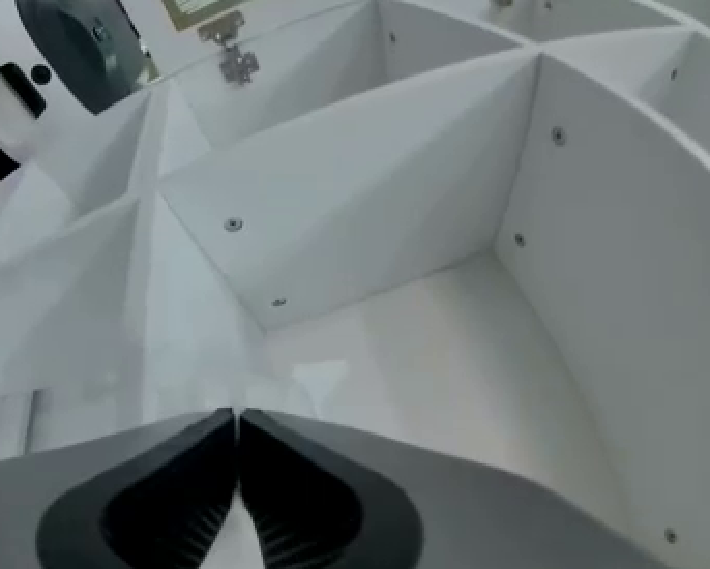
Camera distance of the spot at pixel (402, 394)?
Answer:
34.4 cm
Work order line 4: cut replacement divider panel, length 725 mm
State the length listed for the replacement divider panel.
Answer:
The replacement divider panel is listed at 725 mm.
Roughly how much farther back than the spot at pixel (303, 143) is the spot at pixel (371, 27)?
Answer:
19.6 cm
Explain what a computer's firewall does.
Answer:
A firewall monitors network traffic and blocks connections that its rules don't allow.
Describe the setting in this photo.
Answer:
The camera is looking down into a white shelving unit divided into open compartments.
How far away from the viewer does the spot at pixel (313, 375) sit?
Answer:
36.0 cm
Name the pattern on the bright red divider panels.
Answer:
The panels are white and plain, not red.
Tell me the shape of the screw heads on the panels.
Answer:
Round
